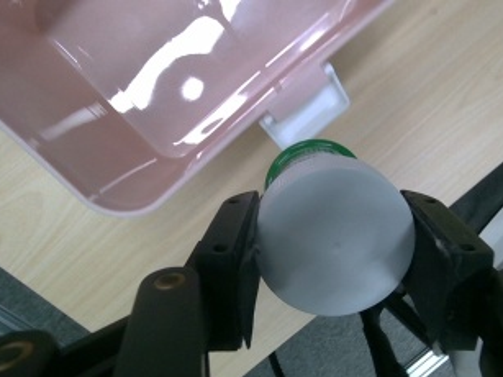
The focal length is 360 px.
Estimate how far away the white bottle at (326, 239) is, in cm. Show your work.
Physical size ~ 4.1 cm
Edges: (285, 302), (373, 168)
Size in the image = sqrt((373 - 285)**2 + (302 - 168)**2) = 160 px
Depth = focal length * physical size / size in the image = 360 * 4.1 / 160 = 9.2 cm
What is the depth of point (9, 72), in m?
0.18
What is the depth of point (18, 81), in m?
0.18
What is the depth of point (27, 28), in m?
0.24
